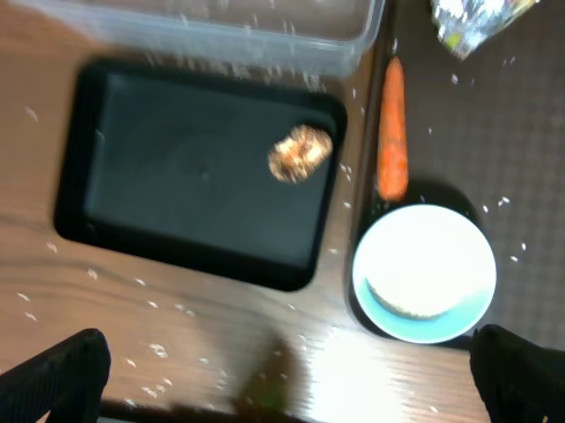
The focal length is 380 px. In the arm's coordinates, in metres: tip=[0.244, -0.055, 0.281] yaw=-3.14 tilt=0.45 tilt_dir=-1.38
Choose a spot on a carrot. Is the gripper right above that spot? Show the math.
Carrot: at (393, 140)
Where the gripper would land: (315, 242)
Gap right in the image ~ 0.071 m
Gap up in the image ~ 0.097 m
Image right, in the arm's axes = (cos(yaw), sin(yaw)) = (cos(-3.14), sin(-3.14)) = (-1.000, -0.002)
Image up, in the arm's axes = (-sin(yaw), cos(yaw)) = (0.002, -1.000)
Move = gap right * image right + gap up * image up = 0.071 * (-1.000, -0.002) + 0.097 * (0.002, -1.000) = (-0.071, -0.097) m
Target = tip + move = (0.244, -0.055) + (-0.071, -0.097) = (0.173, -0.152) m
Length of the move = sqrt((-0.071)**2 + (-0.097)**2) = 0.120 m
Lined up (within 0.02 m)? 0.120 >= 0.02, so no
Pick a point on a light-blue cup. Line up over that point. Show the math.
Light-blue cup: at (421, 223)
Where the gripper would land: (315, 242)
Gap right in the image ~ 0.094 m
Gap up in the image ~ 0.021 m
Image right, in the arm's axes = (cos(yaw), sin(yaw)) = (cos(-3.14), sin(-3.14)) = (-1.000, -0.002)
Image up, in the arm's axes = (-sin(yaw), cos(yaw)) = (0.002, -1.000)
Move = gap right * image right + gap up * image up = 0.094 * (-1.000, -0.002) + 0.021 * (0.002, -1.000) = (-0.094, -0.021) m
Target = tip + move = (0.244, -0.055) + (-0.094, -0.021) = (0.150, -0.076) m
Length of the move = sqrt((-0.094)**2 + (-0.021)**2) = 0.096 m
Already lined up (within 0.02 m)? 0.096 >= 0.02, so no
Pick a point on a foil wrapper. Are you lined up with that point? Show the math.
Foil wrapper: at (469, 19)
Where the gripper would land: (315, 242)
Gap right in the image ~ 0.138 m
Gap up in the image ~ 0.209 m
Image right, in the arm's axes = (cos(yaw), sin(yaw)) = (cos(-3.14), sin(-3.14)) = (-1.000, -0.002)
Image up, in the arm's axes = (-sin(yaw), cos(yaw)) = (0.002, -1.000)
Move = gap right * image right + gap up * image up = 0.138 * (-1.000, -0.002) + 0.209 * (0.002, -1.000) = (-0.138, -0.209) m
Target = tip + move = (0.244, -0.055) + (-0.138, -0.209) = (0.106, -0.264) m
Length of the move = sqrt((-0.138)**2 + (-0.209)**2) = 0.250 m
Lined up (within 0.02 m)? 0.250 >= 0.02, so no
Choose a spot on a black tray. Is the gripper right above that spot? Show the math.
Black tray: at (173, 199)
Where the gripper would land: (315, 242)
Gap right in the image ~ -0.149 m
Gap up in the image ~ 0.041 m
Image right, in the arm's axes = (cos(yaw), sin(yaw)) = (cos(-3.14), sin(-3.14)) = (-1.000, -0.002)
Image up, in the arm's axes = (-sin(yaw), cos(yaw)) = (0.002, -1.000)
Move = gap right * image right + gap up * image up = -0.149 * (-1.000, -0.002) + 0.041 * (0.002, -1.000) = (0.149, -0.041) m
Target = tip + move = (0.244, -0.055) + (0.149, -0.041) = (0.393, -0.096) m
Length of the move = sqrt(0.149**2 + (-0.041)**2) = 0.155 m
Lined up (within 0.02 m)? 0.155 >= 0.02, so no
